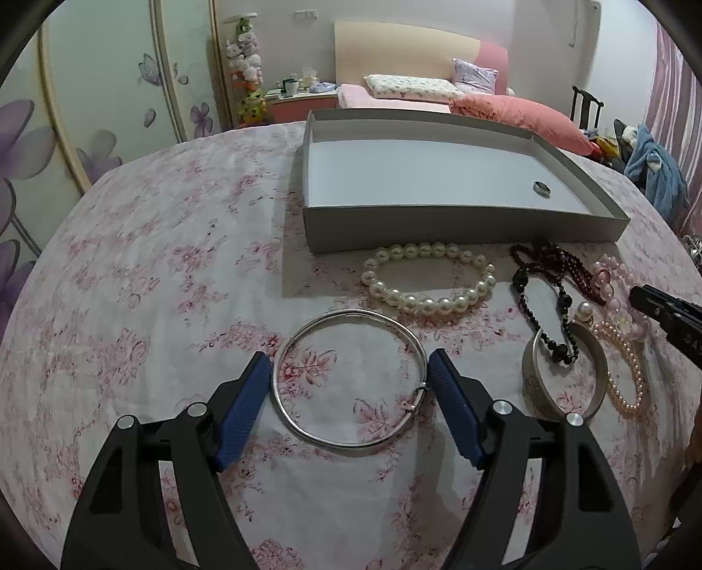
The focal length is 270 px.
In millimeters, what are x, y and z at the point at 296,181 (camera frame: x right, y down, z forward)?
(-47, -92, 224)

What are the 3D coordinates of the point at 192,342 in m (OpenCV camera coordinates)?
(-0.086, 0.031, 0.128)

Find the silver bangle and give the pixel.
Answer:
(352, 378)

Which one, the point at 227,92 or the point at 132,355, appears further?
the point at 227,92

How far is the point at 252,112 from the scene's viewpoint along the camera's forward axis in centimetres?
161.8

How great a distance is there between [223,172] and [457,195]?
231 millimetres

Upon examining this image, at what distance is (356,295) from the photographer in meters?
0.149

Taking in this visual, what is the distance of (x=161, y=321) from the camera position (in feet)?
0.444

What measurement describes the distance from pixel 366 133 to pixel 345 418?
0.294 m

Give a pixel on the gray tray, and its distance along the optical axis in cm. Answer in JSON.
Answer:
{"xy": [460, 228], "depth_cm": 15.9}

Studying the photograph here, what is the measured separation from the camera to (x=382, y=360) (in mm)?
125

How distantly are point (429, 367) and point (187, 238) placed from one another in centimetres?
18.9

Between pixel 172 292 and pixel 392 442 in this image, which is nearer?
pixel 392 442

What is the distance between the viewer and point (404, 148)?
0.877 feet

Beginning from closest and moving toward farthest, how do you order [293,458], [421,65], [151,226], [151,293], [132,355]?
[293,458], [132,355], [151,293], [151,226], [421,65]

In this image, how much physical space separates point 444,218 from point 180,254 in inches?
7.20

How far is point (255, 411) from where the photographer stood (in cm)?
9.1

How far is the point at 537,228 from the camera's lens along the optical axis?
6.44 inches

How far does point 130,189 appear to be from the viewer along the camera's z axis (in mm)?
252
